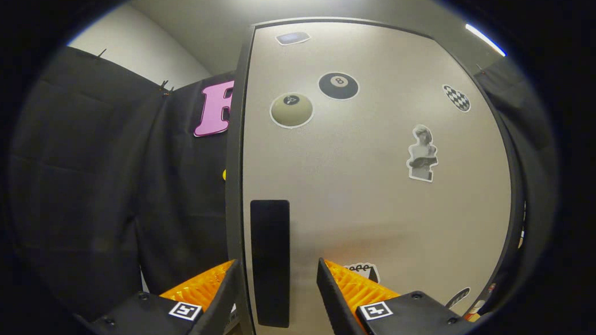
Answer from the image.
(1) Say the depth of pixel <356, 269>. Report lengths in millimetres. Number only.
Solution: 142
(2) For pixel <239, 107> and the shoe cabinet door at <376, 203>, how much farther from the camera is the first in millimetres? Number only.
Solution: 43
(3) Which lies at a shorter distance from the camera: pixel <216, 178> or pixel <386, 264>?
Solution: pixel <386, 264>
